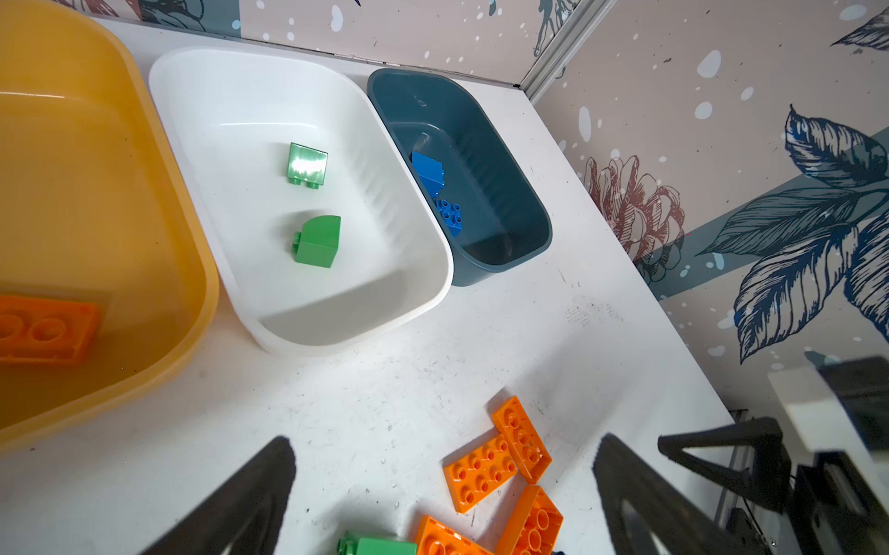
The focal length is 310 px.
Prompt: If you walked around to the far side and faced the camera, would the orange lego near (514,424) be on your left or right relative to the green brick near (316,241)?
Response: left

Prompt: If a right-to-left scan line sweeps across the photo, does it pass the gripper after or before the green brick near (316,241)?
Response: before

